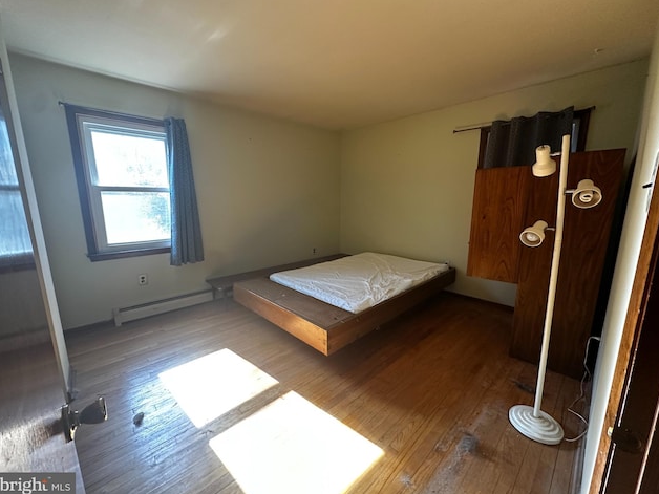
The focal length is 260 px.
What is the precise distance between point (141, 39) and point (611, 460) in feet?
9.94

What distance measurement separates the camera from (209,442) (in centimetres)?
141

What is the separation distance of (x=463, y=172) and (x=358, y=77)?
1706 millimetres

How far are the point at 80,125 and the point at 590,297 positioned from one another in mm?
4289

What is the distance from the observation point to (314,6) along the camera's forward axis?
61.3 inches

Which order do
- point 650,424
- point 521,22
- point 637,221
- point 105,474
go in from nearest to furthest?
1. point 650,424
2. point 637,221
3. point 105,474
4. point 521,22

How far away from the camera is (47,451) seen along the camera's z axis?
0.58m

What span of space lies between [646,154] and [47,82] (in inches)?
156

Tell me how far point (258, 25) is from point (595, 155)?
239 centimetres

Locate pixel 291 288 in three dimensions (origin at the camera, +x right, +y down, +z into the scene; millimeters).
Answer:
(-393, 435, 2688)

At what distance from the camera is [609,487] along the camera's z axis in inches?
21.4

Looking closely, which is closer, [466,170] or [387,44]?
[387,44]

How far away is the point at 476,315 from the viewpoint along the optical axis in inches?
115

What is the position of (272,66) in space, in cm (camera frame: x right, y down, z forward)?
(-49, -156, 226)

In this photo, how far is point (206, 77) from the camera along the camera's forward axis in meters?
2.43

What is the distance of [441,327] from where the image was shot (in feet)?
8.67

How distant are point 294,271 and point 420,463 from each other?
7.20 feet

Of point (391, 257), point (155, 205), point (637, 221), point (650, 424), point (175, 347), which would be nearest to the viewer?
point (650, 424)

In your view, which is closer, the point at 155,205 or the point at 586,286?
the point at 586,286

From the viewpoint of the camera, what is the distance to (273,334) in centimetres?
255

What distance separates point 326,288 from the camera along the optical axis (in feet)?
8.29

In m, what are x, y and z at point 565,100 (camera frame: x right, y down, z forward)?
(2.26, -1.41, 2.51)
